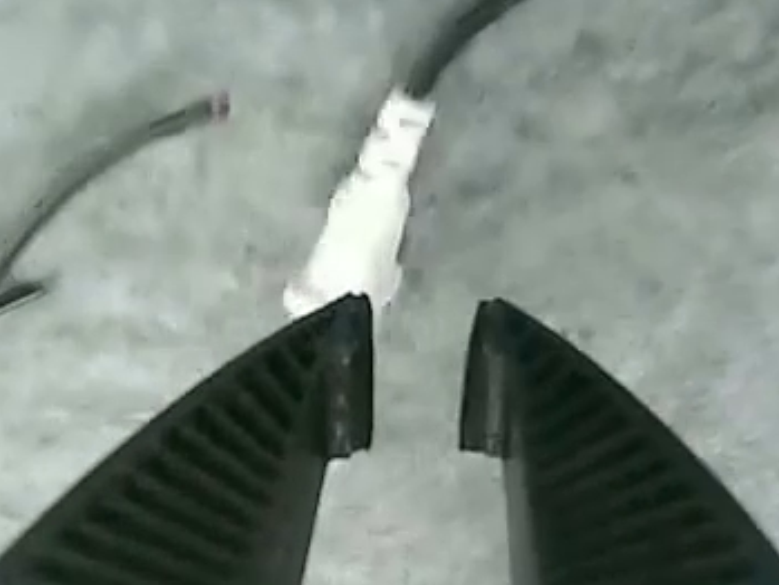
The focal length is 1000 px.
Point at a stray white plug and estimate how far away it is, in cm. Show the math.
Location: (353, 260)
Edges: (333, 195), (403, 230)
Size in the image = sqrt((403 - 333)**2 + (230 - 195)**2) = 78 px
Physical size ~ 1.4 cm
Distance = focal length * physical size / size in the image = 1000 * 1.4 / 78 = 17.9 cm
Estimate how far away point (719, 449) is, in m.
0.213
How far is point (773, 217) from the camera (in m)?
0.179
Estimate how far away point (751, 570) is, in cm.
8.5
